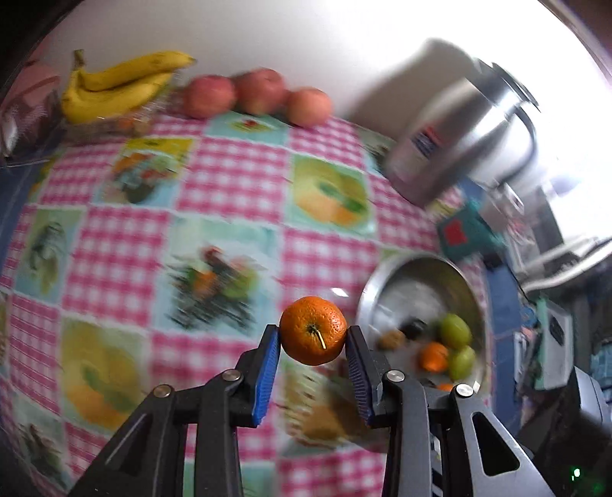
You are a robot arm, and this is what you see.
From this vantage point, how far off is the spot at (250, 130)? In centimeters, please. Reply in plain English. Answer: From where the picture was taken, the spot at (250, 130) is about 28.7 centimeters away.
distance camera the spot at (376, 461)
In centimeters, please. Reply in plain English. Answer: The estimated depth of the spot at (376, 461) from the camera is 19.7 centimeters.
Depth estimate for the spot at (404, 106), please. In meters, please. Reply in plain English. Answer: The camera is separated from the spot at (404, 106) by 0.333 meters.
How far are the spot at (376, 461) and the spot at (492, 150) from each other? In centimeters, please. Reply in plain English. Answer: A straight line from the spot at (376, 461) to the spot at (492, 150) would be 43.5 centimeters long.
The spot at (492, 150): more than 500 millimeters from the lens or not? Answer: no
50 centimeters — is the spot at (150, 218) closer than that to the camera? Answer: yes
